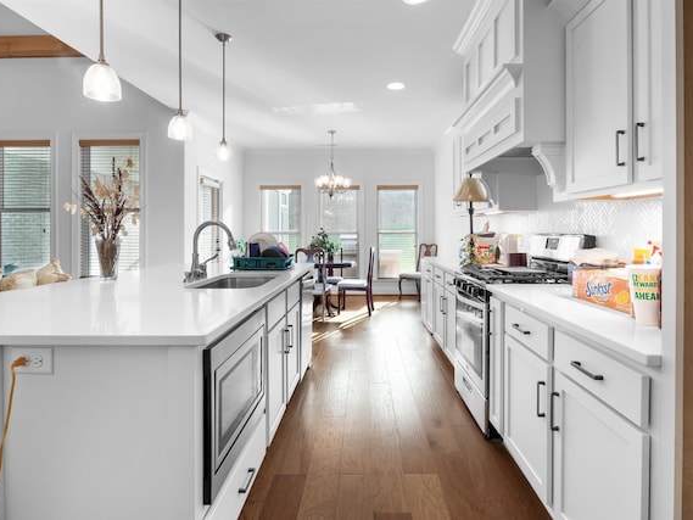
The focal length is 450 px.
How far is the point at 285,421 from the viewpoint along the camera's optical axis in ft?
9.22

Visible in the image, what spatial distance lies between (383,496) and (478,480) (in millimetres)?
468

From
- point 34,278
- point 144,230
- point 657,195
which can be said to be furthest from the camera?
point 144,230

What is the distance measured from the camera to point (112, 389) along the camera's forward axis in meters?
1.28

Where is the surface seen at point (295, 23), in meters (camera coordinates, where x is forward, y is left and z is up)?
(3.43, 0.38, 1.78)

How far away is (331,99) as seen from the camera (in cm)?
535

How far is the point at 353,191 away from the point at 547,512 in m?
7.16

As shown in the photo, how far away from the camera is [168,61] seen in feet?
14.1

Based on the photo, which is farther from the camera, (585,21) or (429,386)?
(429,386)

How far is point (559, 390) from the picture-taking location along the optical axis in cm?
163

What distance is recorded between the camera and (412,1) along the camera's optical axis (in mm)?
3033

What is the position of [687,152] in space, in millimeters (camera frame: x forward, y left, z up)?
(1031, -784, 246)

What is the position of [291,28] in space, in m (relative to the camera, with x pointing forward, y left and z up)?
(3.51, 0.42, 1.79)

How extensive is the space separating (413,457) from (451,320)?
157 centimetres

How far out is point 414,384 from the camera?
350 centimetres

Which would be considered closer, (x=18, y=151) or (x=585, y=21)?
(x=585, y=21)

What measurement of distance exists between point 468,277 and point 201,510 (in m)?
2.13

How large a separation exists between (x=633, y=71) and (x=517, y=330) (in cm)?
115

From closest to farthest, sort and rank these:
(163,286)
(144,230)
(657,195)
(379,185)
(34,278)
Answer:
(657,195)
(163,286)
(34,278)
(144,230)
(379,185)

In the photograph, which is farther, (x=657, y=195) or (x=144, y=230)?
(x=144, y=230)

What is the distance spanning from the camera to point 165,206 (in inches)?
235

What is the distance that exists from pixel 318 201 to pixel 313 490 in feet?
22.4

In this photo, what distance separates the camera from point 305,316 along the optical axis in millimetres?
3505
